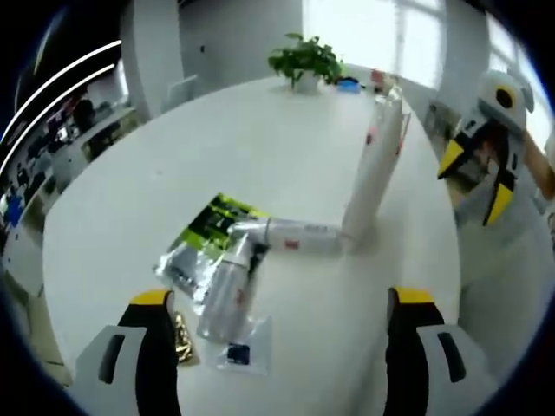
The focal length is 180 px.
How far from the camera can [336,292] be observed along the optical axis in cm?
18.4

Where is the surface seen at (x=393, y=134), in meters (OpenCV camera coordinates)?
(0.075, -0.050, 0.102)

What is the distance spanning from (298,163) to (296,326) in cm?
28.1

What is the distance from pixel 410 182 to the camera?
314mm

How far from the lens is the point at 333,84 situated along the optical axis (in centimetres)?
107.2

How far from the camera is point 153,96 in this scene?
1.741 meters

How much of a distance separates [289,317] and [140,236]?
10.03 inches

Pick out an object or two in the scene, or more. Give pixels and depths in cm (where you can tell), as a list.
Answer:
- small clear sachet (238,354)
- green packet (208,234): 23.2 cm
- white table (260,139): 42.7 cm
- silvery bottle (227,290): 15.8 cm
- gold sachet (179,334): 14.4 cm
- smaller white tube (299,234): 20.3 cm

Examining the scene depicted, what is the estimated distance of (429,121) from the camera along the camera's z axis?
1506 millimetres

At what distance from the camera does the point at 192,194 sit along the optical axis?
29.4cm

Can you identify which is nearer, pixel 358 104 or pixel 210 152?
pixel 210 152

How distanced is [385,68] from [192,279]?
8.307 ft

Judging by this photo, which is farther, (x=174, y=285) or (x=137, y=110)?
(x=137, y=110)

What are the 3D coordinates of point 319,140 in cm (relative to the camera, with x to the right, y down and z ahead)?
(9.0, -16.2, 41.8)

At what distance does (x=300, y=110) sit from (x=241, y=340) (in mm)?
659

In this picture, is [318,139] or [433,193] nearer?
[433,193]

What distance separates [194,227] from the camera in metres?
0.240

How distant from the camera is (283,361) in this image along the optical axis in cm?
13.4
